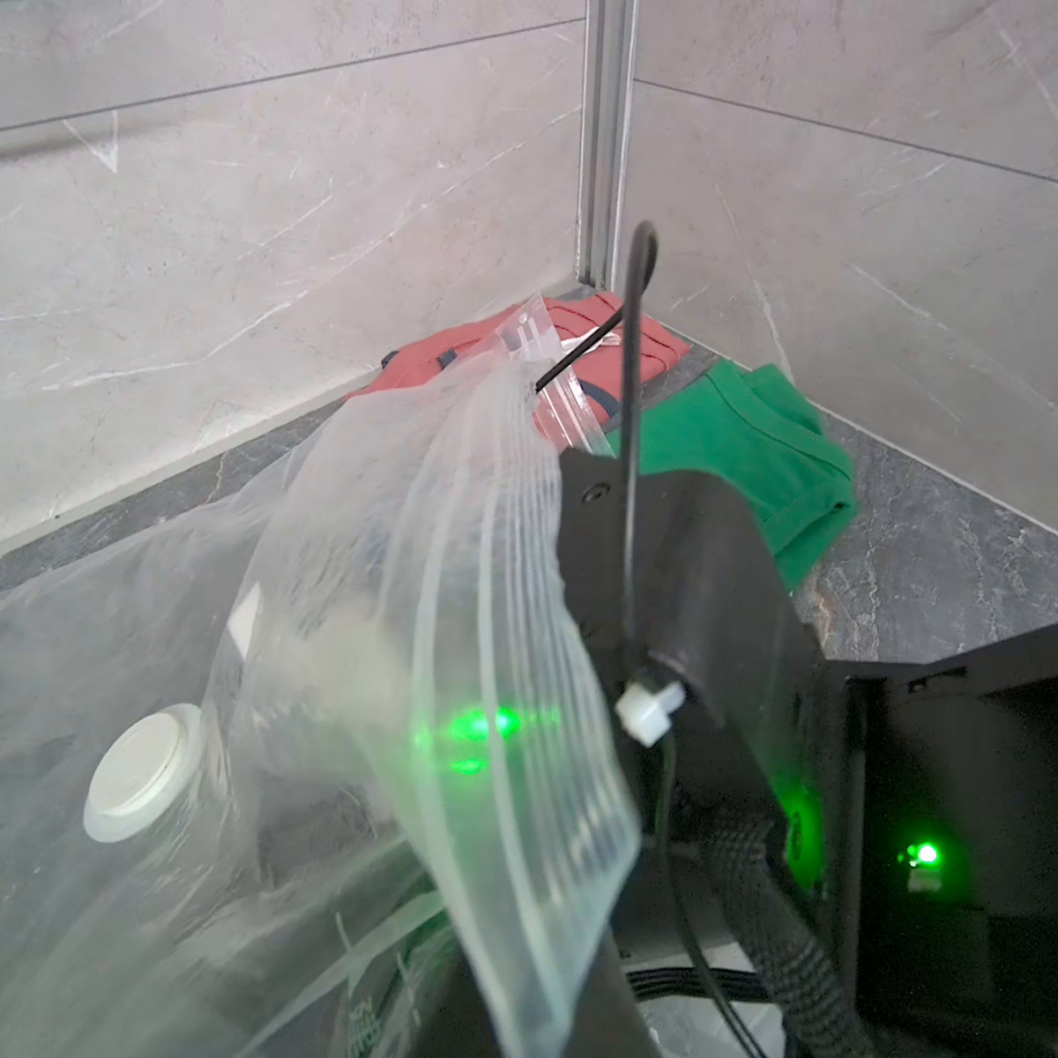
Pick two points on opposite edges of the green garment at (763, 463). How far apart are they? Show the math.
Actual span ≈ 17.1 cm
Edge pixels: (677, 394), (843, 528)
Span in the image = √((843 − 677)² + (528 − 394)²) = 213 px
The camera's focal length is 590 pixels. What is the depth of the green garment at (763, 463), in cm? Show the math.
Depth = focal length × actual span / span in the image = 590 × 17.1 / 213 = 47.4 cm
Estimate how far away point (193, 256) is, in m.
0.452
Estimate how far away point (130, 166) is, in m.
0.399
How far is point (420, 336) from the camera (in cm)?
63.3
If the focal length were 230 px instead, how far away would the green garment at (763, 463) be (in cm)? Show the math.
Depth = focal length × actual span / span in the image = 230 × 17.1 / 213 = 18.5 cm
